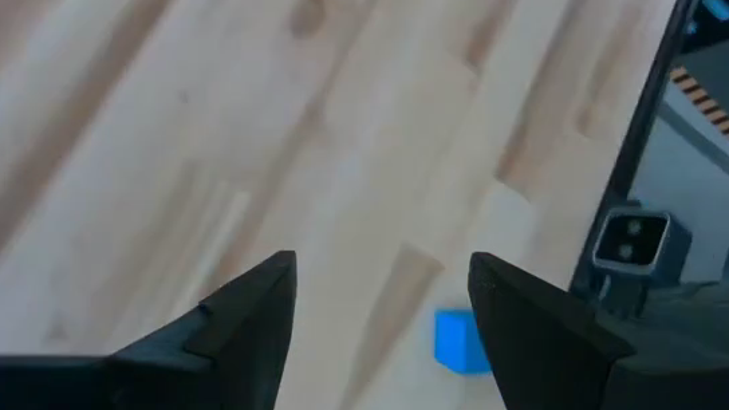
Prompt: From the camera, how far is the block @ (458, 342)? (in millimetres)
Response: About 253 millimetres

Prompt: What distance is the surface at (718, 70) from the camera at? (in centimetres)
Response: About 151.3 centimetres

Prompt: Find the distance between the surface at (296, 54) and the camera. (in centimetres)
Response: About 24.8 centimetres

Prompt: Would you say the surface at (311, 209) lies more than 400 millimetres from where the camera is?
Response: No

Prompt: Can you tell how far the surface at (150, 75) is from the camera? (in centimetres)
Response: About 22.0 centimetres

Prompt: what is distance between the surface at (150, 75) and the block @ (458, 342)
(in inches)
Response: About 8.8 inches

